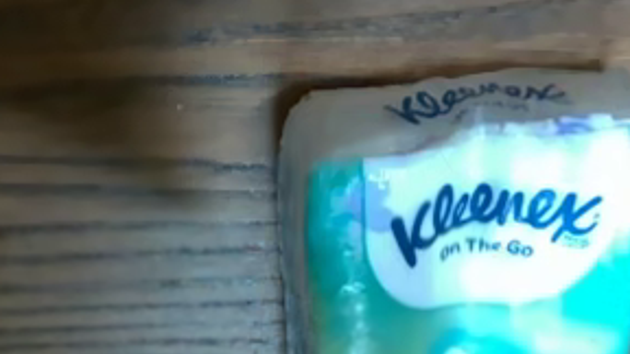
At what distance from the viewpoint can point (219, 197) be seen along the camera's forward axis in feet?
0.37

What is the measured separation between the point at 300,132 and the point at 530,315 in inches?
1.59

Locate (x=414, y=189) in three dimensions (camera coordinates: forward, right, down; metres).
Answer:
(0.087, 0.012, 0.002)

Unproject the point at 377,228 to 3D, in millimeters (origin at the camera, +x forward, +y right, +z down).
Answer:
(88, 8, 6)

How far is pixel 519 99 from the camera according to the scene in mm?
97

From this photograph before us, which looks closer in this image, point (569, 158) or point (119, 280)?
point (569, 158)

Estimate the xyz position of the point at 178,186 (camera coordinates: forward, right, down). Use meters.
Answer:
(0.112, -0.021, 0.002)

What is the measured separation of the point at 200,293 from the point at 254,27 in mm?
47

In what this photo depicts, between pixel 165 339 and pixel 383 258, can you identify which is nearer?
pixel 383 258

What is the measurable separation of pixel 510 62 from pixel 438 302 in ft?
0.13

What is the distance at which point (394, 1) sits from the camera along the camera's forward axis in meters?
0.10

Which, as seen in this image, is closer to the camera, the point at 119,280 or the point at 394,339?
the point at 394,339

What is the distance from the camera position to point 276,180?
4.46 inches

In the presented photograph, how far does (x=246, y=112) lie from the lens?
107 mm

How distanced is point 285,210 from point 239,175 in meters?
0.01

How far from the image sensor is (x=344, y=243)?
0.09 meters

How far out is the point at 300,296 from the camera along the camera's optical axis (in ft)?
0.33

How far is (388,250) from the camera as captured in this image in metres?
0.09

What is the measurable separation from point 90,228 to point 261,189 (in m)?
0.03

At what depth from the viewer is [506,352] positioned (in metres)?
0.10
